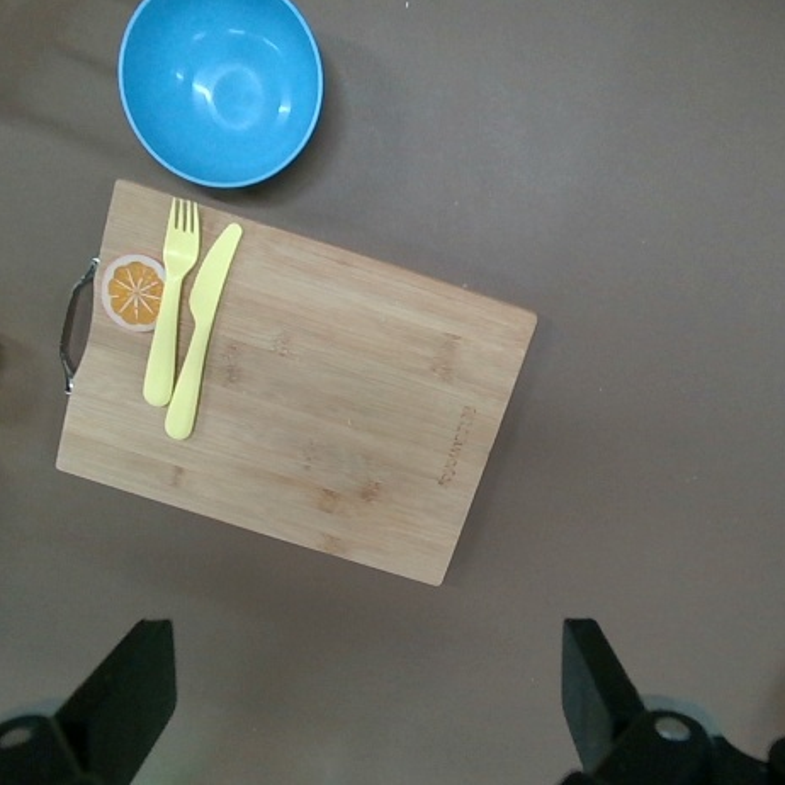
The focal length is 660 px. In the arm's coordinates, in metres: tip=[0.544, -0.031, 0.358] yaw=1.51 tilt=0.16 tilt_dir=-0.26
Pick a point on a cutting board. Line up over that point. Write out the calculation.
Cutting board: pixel (359, 381)
Where the gripper would land: (412, 354)
Error right in the image: about -0.041 m
Error up in the image: about -0.021 m
Image right, in the arm's axes = (cos(yaw), sin(yaw)) = (cos(1.51), sin(1.51)) = (0.061, 0.998)
Image up, in the arm's axes = (-sin(yaw), cos(yaw)) = (-0.998, 0.061)
Move = error right * image right + error up * image up = -0.041 * (0.061, 0.998) + (-0.021) * (-0.998, 0.061) = (0.018, -0.042) m
New position = tip + move = (0.544, -0.031) + (0.018, -0.042) = (0.562, -0.073) m
Distance to move = sqrt(0.018^2 + (-0.042)^2) = 0.046 m
Already lined up (within 0.02 m)? 0.046 >= 0.02, so no
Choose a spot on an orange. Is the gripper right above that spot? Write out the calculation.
Orange: pixel (131, 276)
Where the gripper would land: (412, 354)
Error right in the image: about -0.210 m
Error up in the image: about 0.064 m
Image right, in the arm's axes = (cos(yaw), sin(yaw)) = (cos(1.51), sin(1.51)) = (0.061, 0.998)
Image up, in the arm's axes = (-sin(yaw), cos(yaw)) = (-0.998, 0.061)
Move = error right * image right + error up * image up = -0.210 * (0.061, 0.998) + 0.064 * (-0.998, 0.061) = (-0.077, -0.206) m
New position = tip + move = (0.544, -0.031) + (-0.077, -0.206) = (0.467, -0.237) m
Distance to move = sqrt((-0.077)^2 + (-0.206)^2) = 0.220 m
Lined up (within 0.02 m)? 0.220 >= 0.02, so no
